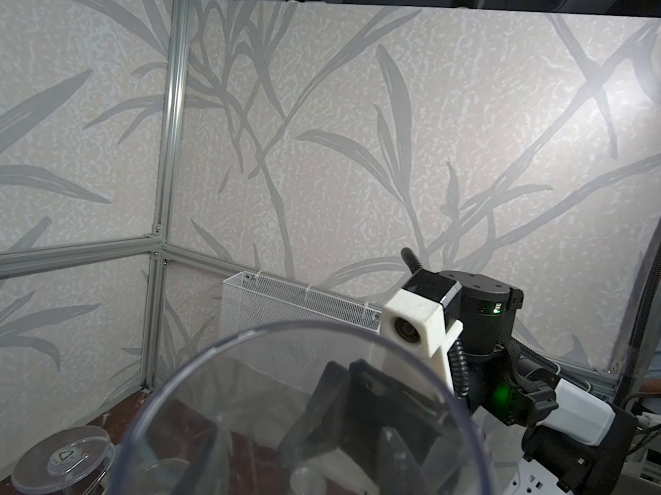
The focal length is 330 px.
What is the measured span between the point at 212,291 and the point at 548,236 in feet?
2.47

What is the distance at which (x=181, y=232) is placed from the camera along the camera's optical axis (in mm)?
861

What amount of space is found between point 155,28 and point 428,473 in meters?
0.92

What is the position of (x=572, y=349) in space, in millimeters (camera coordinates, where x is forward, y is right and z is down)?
(665, 455, 181)

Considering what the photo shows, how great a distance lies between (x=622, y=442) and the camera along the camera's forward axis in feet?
1.36

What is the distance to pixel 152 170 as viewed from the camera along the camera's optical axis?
31.65 inches

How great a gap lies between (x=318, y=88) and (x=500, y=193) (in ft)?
1.39

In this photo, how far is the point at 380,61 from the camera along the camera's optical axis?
2.255 feet

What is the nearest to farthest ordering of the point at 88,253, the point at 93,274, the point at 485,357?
the point at 485,357 < the point at 88,253 < the point at 93,274

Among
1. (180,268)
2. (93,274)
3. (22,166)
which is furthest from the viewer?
(180,268)

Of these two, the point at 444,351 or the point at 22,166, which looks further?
the point at 22,166

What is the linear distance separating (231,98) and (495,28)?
55.6 centimetres

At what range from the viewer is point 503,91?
2.112 ft

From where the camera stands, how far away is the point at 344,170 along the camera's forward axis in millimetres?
736

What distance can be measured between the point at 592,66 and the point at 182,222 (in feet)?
2.96

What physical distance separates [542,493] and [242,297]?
1.890 feet

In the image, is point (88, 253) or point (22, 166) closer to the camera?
point (22, 166)

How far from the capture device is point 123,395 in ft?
2.78

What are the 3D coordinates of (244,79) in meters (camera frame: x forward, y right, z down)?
(0.771, -0.205, -0.367)

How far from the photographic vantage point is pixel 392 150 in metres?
0.71

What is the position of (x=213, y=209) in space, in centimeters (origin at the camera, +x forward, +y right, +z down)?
(83.0, -30.1, -9.1)

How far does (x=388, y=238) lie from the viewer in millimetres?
730

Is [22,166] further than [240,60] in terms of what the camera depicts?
No
